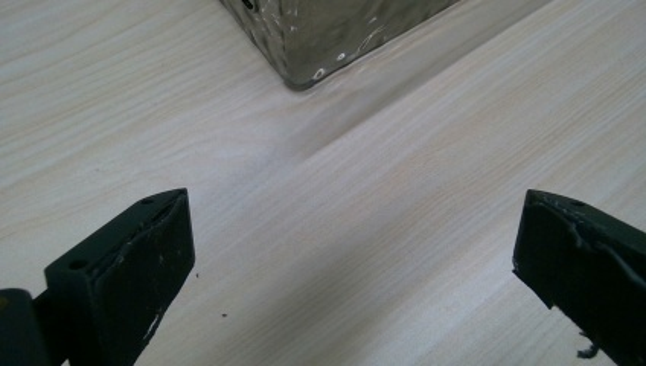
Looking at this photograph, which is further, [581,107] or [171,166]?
[581,107]

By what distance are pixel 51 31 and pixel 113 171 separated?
0.110 m

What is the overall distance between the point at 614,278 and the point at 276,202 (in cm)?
13.6

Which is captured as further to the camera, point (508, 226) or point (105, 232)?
point (508, 226)

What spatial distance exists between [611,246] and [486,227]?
114mm

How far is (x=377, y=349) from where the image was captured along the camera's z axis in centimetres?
15.0

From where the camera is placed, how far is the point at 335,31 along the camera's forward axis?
0.539 feet

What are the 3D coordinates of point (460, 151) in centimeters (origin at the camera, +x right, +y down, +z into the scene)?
(7.8, -1.8, 18.7)

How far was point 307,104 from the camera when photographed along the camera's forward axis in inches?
7.61

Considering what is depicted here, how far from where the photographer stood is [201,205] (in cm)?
17.0

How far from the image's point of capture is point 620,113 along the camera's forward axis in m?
0.202

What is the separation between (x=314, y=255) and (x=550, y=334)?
0.119m

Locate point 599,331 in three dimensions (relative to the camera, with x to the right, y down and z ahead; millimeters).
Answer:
(56, 30, 67)

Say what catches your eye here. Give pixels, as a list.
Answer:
- clear plastic bin [335, 38]

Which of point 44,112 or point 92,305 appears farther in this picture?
point 44,112

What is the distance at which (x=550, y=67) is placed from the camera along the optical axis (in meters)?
0.211

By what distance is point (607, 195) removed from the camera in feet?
0.600

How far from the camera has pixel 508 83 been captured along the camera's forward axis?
0.675 feet
